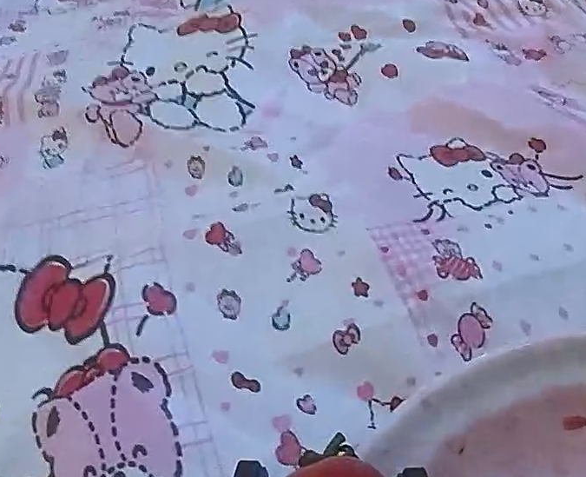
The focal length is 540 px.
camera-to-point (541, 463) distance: 14 cm
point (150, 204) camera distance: 21 cm
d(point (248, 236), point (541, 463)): 12 cm
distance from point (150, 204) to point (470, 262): 12 cm
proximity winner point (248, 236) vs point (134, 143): Point (248, 236)
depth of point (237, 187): 21 cm
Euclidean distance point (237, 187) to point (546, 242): 12 cm
